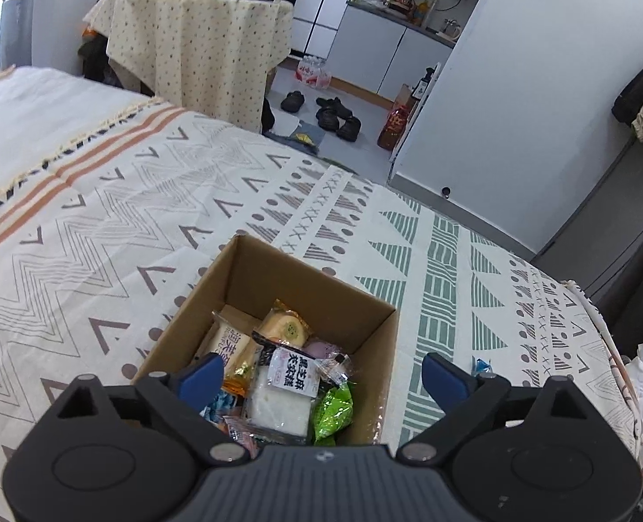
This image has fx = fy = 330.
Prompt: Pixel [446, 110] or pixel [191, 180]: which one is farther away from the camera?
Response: pixel [446, 110]

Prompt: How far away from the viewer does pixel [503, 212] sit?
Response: 1422 millimetres

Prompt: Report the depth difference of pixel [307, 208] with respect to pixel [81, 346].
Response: 250 millimetres

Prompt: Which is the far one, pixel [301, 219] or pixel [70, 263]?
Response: pixel [301, 219]

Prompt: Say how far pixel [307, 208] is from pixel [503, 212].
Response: 1322 millimetres

